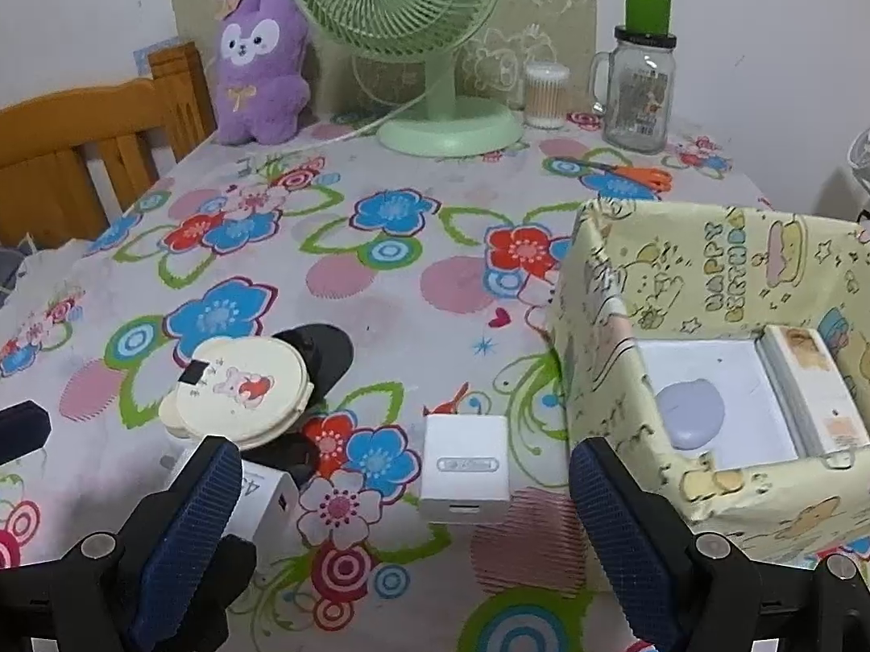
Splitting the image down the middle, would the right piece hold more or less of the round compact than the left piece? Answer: less
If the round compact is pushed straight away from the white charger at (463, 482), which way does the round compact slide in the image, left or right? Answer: left
